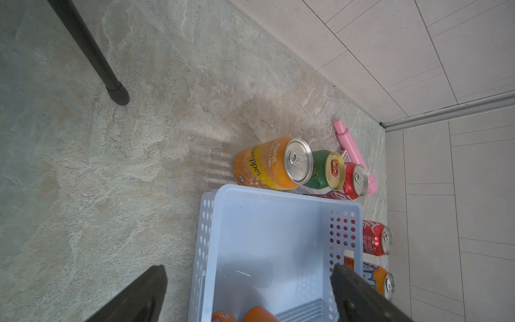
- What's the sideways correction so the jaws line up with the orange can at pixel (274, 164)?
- For the orange can at pixel (274, 164): 3 cm right.
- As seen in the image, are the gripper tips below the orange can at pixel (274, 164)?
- Yes.
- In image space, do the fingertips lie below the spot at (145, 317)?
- No.
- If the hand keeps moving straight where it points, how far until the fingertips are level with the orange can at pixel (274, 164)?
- Still 13 cm.
